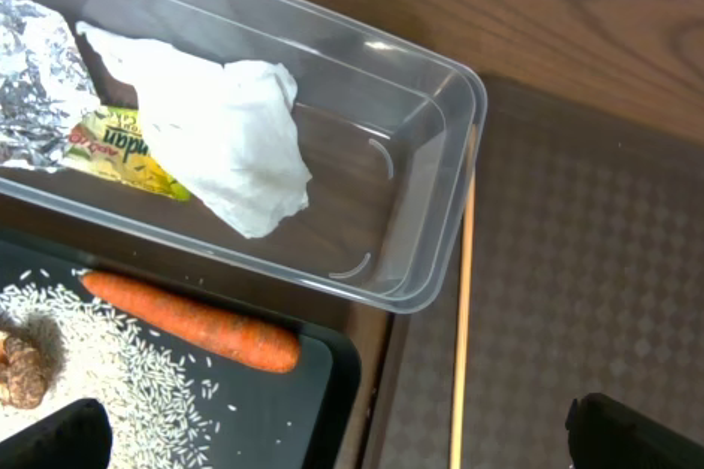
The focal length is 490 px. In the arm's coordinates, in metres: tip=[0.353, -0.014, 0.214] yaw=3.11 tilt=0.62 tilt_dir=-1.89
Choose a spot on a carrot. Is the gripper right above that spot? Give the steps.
Carrot: at (245, 339)
Where the gripper would land: (272, 350)
Error right in the picture ≈ -0.015 m
Error up in the picture ≈ 0.006 m
Picture right, in the arm's axes = (cos(yaw), sin(yaw)) = (cos(3.11), sin(3.11)) = (-1.000, 0.032)
Picture up, in the arm's axes = (-sin(yaw), cos(yaw)) = (-0.032, -1.000)
Move = error right × picture right + error up × picture up = -0.015 × (-1.000, 0.032) + 0.006 × (-0.032, -1.000) = (0.015, -0.006) m
Target = tip + move = (0.353, -0.014) + (0.015, -0.006) = (0.368, -0.020) m
Length of the move = √(0.015² + (-0.006)²) = 0.016 m
Lined up (within 0.02 m)? 0.016 < 0.02, so yes
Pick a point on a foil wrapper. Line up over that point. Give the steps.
Foil wrapper: at (33, 99)
Where the gripper would land: (272, 350)
Error right in the picture ≈ -0.143 m
Error up in the picture ≈ 0.143 m
Picture right, in the arm's axes = (cos(yaw), sin(yaw)) = (cos(3.11), sin(3.11)) = (-1.000, 0.032)
Picture up, in the arm's axes = (-sin(yaw), cos(yaw)) = (-0.032, -1.000)
Move = error right × picture right + error up × picture up = -0.143 × (-1.000, 0.032) + 0.143 × (-0.032, -1.000) = (0.138, -0.148) m
Target = tip + move = (0.353, -0.014) + (0.138, -0.148) = (0.491, -0.162) m
Length of the move = √(0.138² + (-0.148)²) = 0.202 m
Lined up already (within 0.02 m)? 0.202 ≥ 0.02, so no
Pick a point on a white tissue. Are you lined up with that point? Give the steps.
White tissue: at (220, 132)
Where the gripper would land: (272, 350)
Error right in the picture ≈ -0.035 m
Error up in the picture ≈ 0.128 m
Picture right, in the arm's axes = (cos(yaw), sin(yaw)) = (cos(3.11), sin(3.11)) = (-1.000, 0.032)
Picture up, in the arm's axes = (-sin(yaw), cos(yaw)) = (-0.032, -1.000)
Move = error right × picture right + error up × picture up = -0.035 × (-1.000, 0.032) + 0.128 × (-0.032, -1.000) = (0.031, -0.129) m
Target = tip + move = (0.353, -0.014) + (0.031, -0.129) = (0.384, -0.143) m
Length of the move = √(0.031² + (-0.129)²) = 0.133 m
Lined up (within 0.02 m)? 0.133 ≥ 0.02, so no
